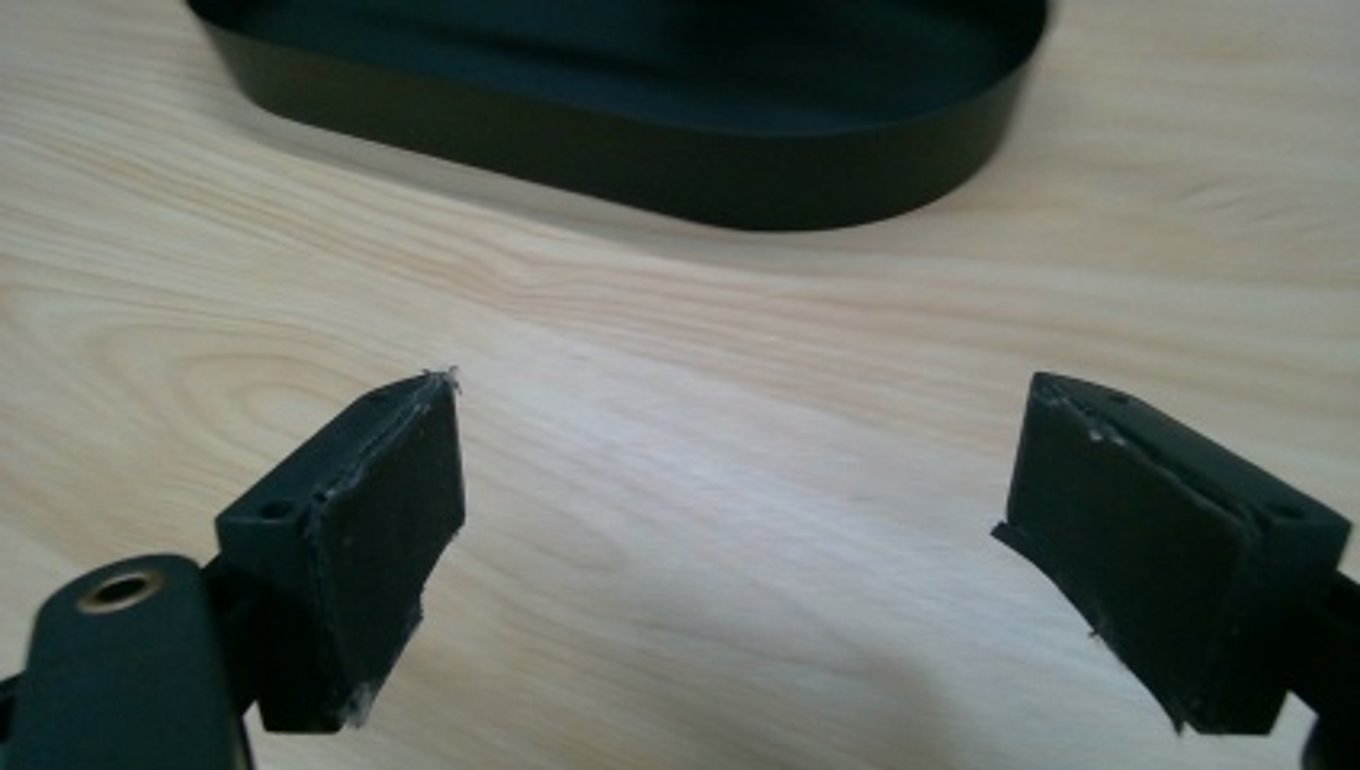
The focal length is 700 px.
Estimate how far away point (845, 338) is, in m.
0.16
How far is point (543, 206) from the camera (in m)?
0.20
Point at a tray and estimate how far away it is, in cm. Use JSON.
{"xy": [643, 165], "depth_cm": 18.2}
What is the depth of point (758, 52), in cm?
23.7
